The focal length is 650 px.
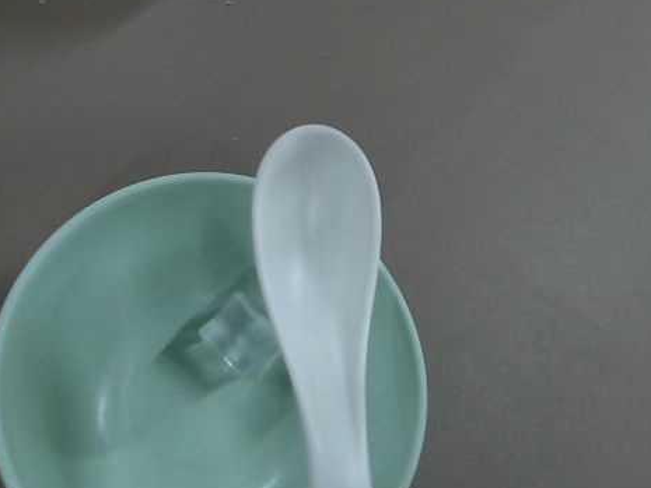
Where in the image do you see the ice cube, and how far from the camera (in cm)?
(230, 339), 24.9 cm

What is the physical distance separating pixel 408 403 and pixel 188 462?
0.081 meters

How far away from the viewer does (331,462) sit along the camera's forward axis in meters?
0.153

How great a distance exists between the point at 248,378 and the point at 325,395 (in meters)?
0.094

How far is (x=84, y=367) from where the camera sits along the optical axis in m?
0.230

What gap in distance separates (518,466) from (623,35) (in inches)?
11.36

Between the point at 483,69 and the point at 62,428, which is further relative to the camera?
the point at 483,69

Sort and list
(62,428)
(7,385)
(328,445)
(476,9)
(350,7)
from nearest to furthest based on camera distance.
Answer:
(328,445) < (7,385) < (62,428) < (350,7) < (476,9)

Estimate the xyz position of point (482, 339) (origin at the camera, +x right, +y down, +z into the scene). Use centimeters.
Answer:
(6.9, 4.2, 29.3)

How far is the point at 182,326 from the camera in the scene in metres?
0.249

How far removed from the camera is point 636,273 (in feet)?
1.103

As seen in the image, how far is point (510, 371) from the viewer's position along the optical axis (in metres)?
0.291

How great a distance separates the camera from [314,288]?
0.560ft

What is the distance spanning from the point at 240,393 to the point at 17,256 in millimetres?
101

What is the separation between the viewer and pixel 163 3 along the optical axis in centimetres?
31.9

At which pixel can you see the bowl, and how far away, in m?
(74,333), 0.226 m

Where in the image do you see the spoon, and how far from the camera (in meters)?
(321, 278), 0.172 meters

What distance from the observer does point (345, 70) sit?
0.336 m

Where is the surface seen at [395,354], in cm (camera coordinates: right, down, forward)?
(2.4, 3.8, 23.1)

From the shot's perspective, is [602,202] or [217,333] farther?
[602,202]
